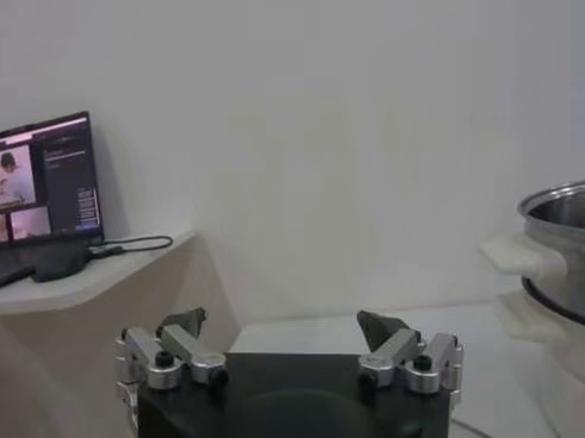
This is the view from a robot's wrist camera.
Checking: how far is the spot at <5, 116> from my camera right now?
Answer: 0.779 metres
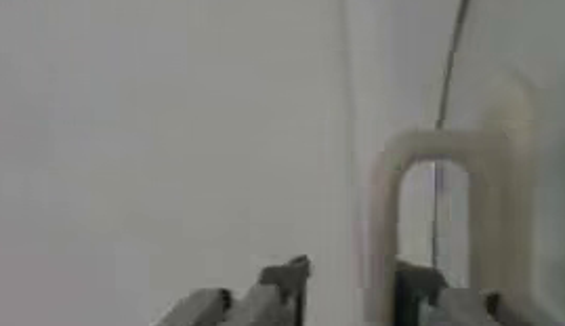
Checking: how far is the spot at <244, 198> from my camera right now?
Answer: 0.592 metres
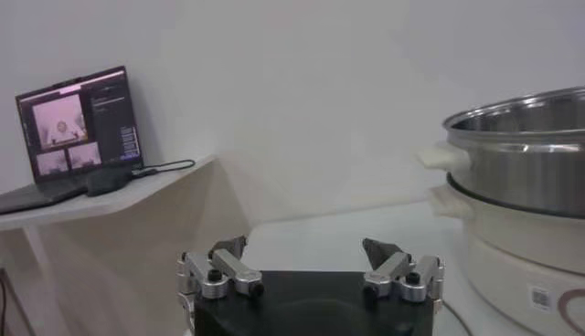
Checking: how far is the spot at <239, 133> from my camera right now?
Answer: 0.740 metres
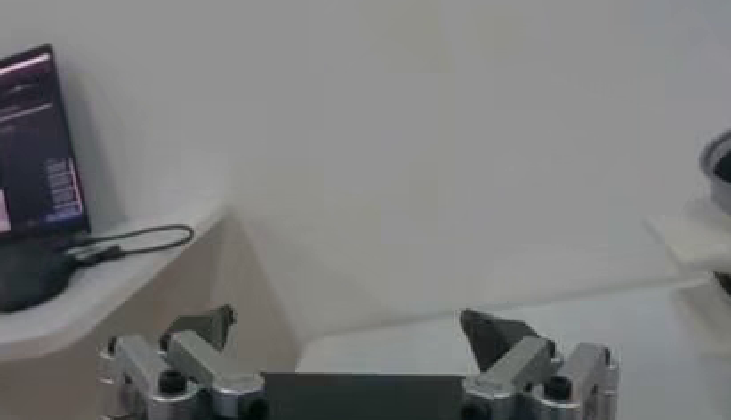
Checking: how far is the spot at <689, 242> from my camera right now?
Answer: 0.352 metres
